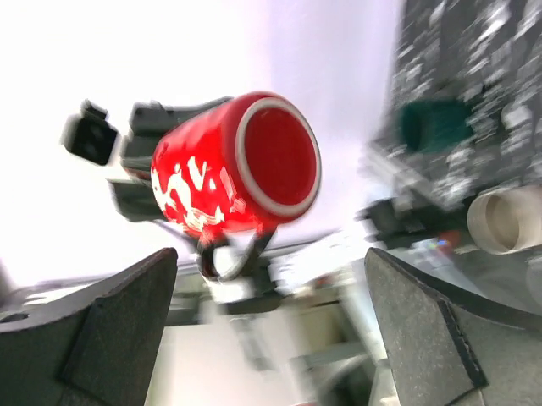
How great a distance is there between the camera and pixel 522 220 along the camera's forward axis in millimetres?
377

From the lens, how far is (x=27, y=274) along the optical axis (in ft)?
2.715

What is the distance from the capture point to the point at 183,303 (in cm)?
90.6

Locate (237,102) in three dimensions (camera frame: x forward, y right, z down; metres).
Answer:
(0.186, -0.021, -0.058)

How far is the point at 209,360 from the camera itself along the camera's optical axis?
2.408 meters

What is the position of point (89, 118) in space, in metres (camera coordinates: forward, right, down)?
(0.301, -0.170, -0.081)

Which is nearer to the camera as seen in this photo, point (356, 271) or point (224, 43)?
point (224, 43)

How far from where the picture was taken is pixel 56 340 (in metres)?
0.067

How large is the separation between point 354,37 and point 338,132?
215mm

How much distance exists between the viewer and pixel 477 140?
52.2cm

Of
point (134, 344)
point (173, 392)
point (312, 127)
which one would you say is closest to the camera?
point (134, 344)

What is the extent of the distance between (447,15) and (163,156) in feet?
1.817

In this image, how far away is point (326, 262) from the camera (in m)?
0.593

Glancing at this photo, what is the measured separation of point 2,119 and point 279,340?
7.639ft

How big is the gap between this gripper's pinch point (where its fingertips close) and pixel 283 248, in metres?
0.828

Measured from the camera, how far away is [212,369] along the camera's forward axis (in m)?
2.366

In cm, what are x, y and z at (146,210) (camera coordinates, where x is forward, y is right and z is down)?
(38.7, -15.0, 0.4)

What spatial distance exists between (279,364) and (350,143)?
204.9 centimetres

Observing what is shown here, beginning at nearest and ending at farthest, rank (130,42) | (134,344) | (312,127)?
(134,344), (130,42), (312,127)

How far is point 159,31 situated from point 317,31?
12.51 inches

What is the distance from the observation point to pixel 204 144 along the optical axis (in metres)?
0.189

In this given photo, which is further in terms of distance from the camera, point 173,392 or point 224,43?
point 173,392

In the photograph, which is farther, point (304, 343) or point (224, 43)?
point (304, 343)

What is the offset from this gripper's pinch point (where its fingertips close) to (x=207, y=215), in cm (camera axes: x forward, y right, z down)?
(5.6, -4.0, -1.4)

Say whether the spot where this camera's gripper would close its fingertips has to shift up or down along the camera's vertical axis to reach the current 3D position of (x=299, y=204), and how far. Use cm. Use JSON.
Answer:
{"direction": "up", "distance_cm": 2.1}

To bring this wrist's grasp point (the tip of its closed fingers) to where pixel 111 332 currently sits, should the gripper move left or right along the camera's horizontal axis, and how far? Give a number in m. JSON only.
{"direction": "left", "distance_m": 0.042}

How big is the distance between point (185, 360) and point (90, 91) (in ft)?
7.346
